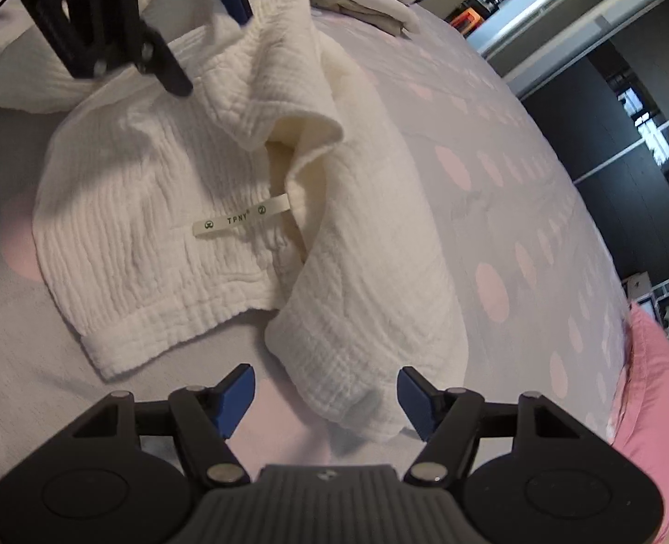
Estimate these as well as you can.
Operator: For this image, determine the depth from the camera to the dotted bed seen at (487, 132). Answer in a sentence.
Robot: The range from the camera to the dotted bed seen at (487, 132) is 69.2 cm.
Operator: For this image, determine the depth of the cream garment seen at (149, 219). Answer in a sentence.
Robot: The range from the camera to the cream garment seen at (149, 219) is 19.4 cm.
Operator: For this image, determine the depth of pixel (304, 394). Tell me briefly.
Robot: The range from the camera to pixel (304, 394) is 19.6 cm.
